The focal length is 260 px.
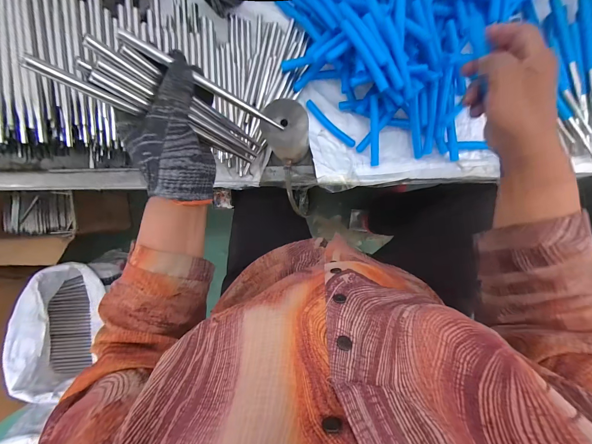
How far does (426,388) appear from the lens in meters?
0.179

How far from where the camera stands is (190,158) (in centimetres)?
24.5

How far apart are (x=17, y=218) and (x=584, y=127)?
181.7cm

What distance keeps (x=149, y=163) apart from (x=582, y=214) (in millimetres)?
411

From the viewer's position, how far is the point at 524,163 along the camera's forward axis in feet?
0.834

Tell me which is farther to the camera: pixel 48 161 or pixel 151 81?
pixel 48 161

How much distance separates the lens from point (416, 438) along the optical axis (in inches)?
5.85

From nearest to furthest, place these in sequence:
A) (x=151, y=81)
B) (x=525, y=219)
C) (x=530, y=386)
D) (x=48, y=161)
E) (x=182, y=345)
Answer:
(x=530, y=386) < (x=182, y=345) < (x=151, y=81) < (x=525, y=219) < (x=48, y=161)

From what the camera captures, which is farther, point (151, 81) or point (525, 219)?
point (525, 219)

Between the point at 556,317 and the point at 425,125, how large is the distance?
0.288 m

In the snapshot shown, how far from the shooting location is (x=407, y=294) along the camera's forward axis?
28.8cm

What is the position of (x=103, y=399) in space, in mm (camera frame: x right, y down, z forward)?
(-153, 140, 205)

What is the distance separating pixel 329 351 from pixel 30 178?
0.672 meters

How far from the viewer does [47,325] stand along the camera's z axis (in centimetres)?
76.0

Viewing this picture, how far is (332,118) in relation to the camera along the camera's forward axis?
431 millimetres

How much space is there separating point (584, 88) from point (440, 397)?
48.1cm

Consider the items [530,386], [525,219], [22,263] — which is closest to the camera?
[530,386]

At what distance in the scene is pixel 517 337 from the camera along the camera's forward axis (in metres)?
0.259

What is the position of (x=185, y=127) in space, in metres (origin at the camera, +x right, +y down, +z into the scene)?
(-0.101, -0.086, 0.236)

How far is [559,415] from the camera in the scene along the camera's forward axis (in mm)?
145

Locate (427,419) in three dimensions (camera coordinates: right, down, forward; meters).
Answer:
(0.077, 0.115, 0.150)

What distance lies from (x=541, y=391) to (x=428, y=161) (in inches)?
13.31

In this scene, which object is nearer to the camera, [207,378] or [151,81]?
[207,378]
